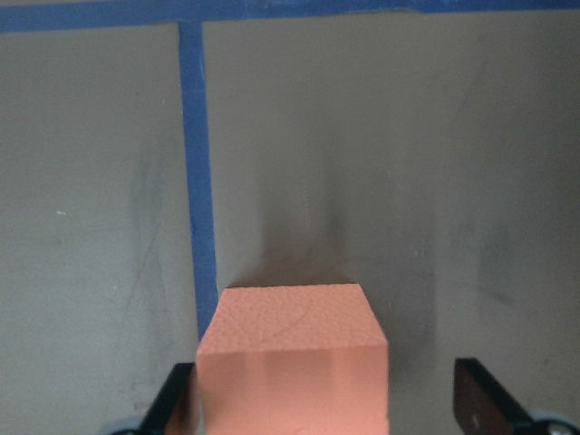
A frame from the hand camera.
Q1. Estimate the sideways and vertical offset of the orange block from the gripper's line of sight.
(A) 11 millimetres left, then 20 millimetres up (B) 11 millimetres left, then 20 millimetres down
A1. A

